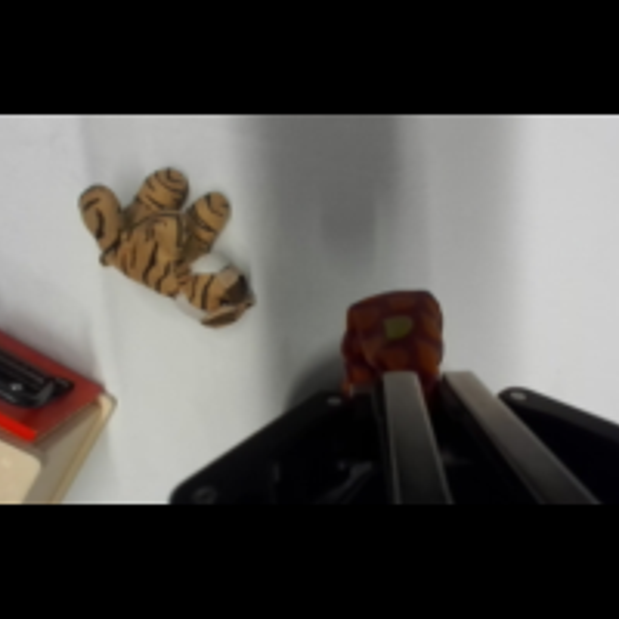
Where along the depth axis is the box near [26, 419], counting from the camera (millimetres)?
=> The depth is 268 mm.
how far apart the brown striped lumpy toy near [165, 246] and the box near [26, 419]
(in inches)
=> Best guess: 6.0 in.
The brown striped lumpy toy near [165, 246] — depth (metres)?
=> The camera is 0.275 m from the brown striped lumpy toy near [165, 246].
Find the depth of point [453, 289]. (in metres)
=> Depth: 0.344 m.
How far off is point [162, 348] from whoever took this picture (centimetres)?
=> Point [162, 348] sits about 34.7 cm away.
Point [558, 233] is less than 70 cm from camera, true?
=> Yep.
